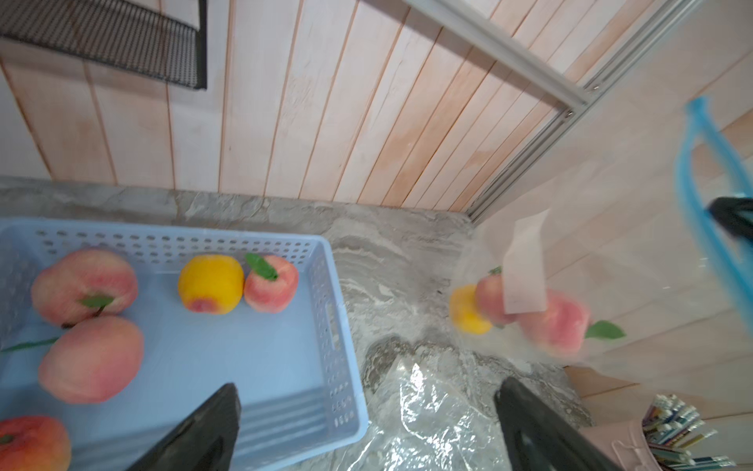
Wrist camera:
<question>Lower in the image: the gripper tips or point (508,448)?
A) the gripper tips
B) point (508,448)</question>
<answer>B</answer>
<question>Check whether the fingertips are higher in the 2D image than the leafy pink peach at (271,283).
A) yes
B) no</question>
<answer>B</answer>
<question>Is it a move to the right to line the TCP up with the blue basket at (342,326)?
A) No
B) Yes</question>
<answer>A</answer>
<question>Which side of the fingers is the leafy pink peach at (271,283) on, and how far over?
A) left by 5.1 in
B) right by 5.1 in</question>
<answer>A</answer>
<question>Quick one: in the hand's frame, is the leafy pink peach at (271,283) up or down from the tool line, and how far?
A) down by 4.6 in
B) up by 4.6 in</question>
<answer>A</answer>
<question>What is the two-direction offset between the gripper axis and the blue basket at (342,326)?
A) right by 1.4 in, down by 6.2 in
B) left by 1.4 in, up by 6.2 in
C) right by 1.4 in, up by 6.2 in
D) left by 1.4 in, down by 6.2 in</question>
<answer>D</answer>
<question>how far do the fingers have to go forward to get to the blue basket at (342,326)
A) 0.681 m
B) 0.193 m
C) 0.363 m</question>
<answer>B</answer>
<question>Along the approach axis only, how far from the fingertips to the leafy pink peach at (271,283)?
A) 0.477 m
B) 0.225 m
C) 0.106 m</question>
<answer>B</answer>
